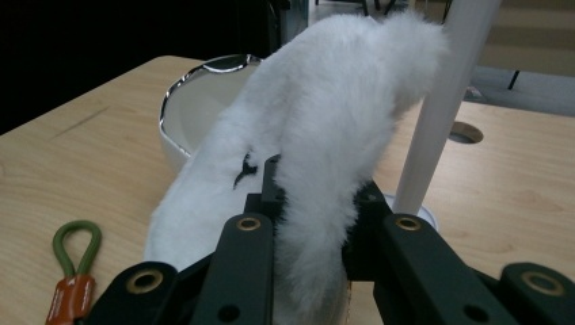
* **relative depth the white stand at (440, 115) wrt the white fluffy toy at (326, 136):** 8.9 centimeters.
* **depth to pixel (118, 240):** 25.4 centimeters.
* **range to pixel (568, 243):** 23.9 centimeters.
* **pixel (412, 228) observed depth:** 7.1 centimeters.
* **greater camera distance (pixel (163, 62), pixel (421, 164)):** Pixel (163, 62).
